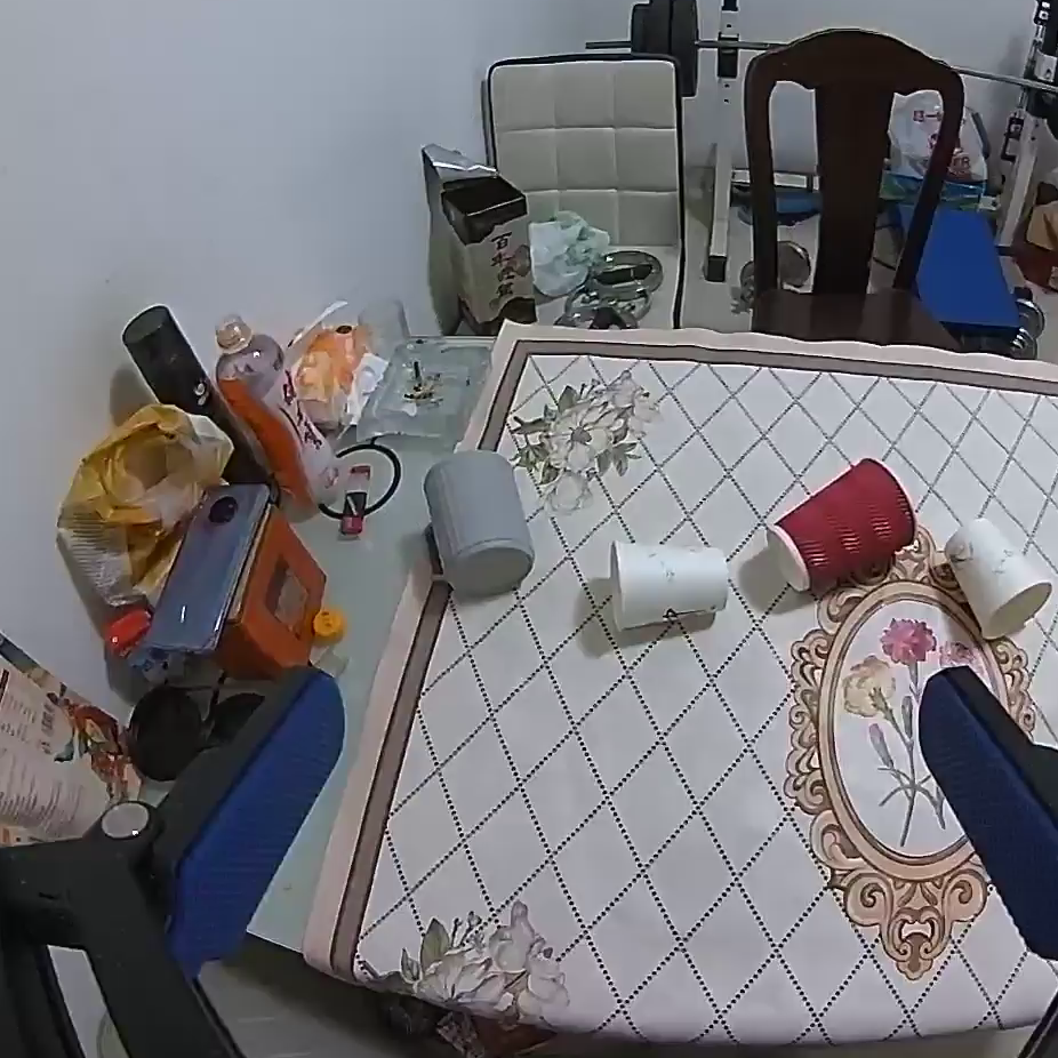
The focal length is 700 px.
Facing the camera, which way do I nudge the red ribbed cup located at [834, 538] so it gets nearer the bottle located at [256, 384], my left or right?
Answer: right
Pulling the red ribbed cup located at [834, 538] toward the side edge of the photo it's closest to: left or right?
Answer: right
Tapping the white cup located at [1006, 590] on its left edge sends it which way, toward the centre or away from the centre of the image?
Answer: away from the centre
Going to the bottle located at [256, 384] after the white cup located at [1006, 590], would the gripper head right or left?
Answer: left
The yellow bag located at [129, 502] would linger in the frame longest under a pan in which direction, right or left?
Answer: left
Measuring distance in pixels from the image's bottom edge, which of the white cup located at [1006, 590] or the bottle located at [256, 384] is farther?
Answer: the bottle
